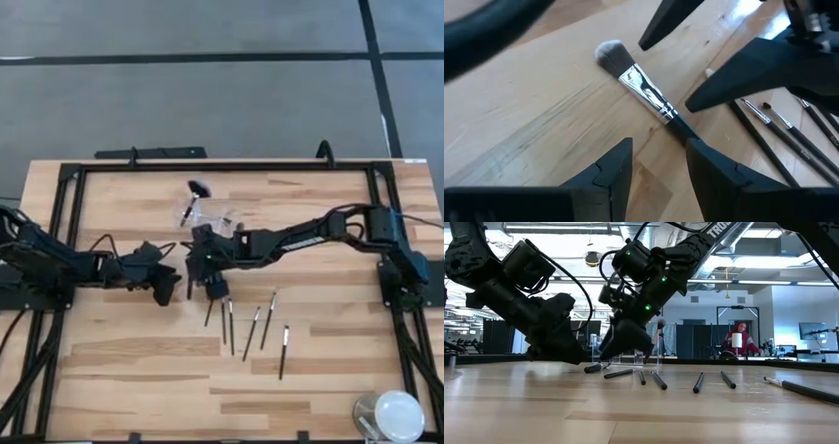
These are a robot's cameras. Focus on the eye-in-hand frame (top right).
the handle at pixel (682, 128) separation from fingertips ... 3.7 cm
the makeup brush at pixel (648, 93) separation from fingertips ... 4.7 cm
